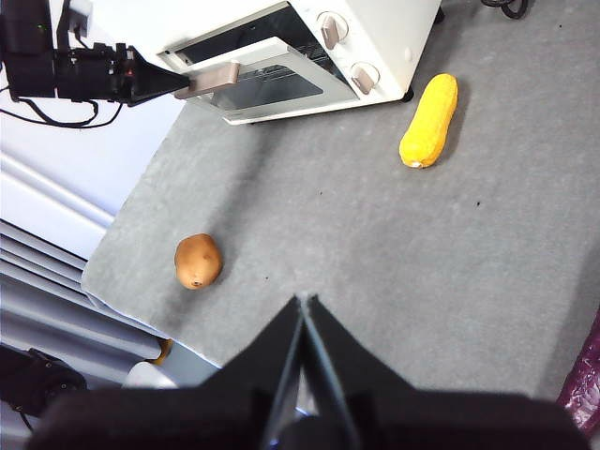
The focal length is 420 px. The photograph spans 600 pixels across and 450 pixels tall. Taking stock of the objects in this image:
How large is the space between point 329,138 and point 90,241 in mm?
1219

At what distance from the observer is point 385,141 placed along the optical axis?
54.8 cm

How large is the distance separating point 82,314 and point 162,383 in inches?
44.30

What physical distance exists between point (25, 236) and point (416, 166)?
1372mm

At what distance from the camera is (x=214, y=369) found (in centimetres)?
53.3

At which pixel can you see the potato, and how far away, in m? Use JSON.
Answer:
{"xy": [198, 262], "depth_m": 0.580}

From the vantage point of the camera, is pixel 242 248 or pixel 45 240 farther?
pixel 45 240

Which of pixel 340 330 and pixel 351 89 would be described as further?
pixel 351 89

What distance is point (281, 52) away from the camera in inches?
18.95

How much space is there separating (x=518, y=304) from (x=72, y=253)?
1511 millimetres

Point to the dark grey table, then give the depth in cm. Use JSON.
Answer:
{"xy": [375, 254], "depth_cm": 47.1}

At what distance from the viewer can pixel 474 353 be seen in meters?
0.36

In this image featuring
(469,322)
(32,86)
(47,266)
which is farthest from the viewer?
(47,266)

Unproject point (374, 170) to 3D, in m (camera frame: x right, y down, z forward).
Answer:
(0.085, -0.068, 0.535)

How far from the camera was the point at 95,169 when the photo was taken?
1.45 m

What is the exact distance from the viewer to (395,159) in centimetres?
52.3

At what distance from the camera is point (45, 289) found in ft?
4.66

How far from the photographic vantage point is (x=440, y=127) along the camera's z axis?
46.9 centimetres

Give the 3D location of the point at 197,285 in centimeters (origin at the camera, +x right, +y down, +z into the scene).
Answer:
(-15.1, 8.5, 58.0)
